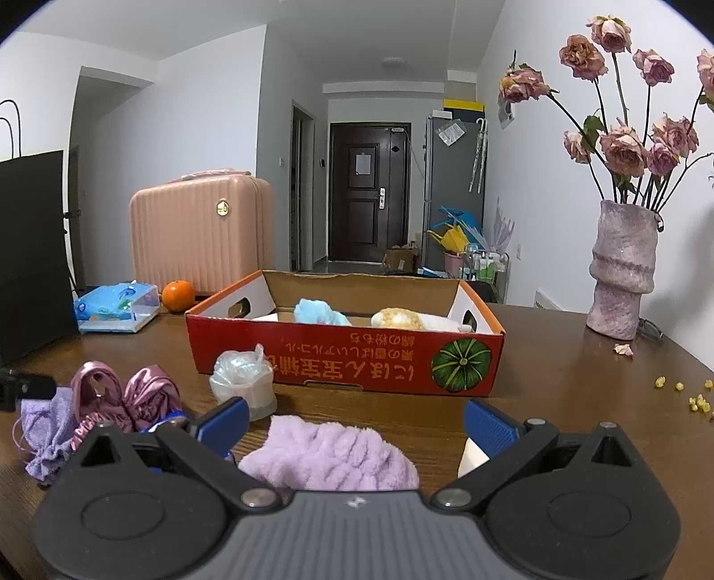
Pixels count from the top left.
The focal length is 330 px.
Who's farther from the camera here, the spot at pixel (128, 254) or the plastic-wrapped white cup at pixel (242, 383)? the spot at pixel (128, 254)
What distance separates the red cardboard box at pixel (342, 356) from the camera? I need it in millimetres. roughly 314 millimetres
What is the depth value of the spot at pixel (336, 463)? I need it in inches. roughly 6.5 inches
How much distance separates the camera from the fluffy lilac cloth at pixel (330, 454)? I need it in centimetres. roughly 17.2 centimetres
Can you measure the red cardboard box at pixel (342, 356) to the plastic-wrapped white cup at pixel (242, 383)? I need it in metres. roughly 0.100 metres
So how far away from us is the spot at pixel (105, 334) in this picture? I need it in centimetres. roughly 43.0 centimetres
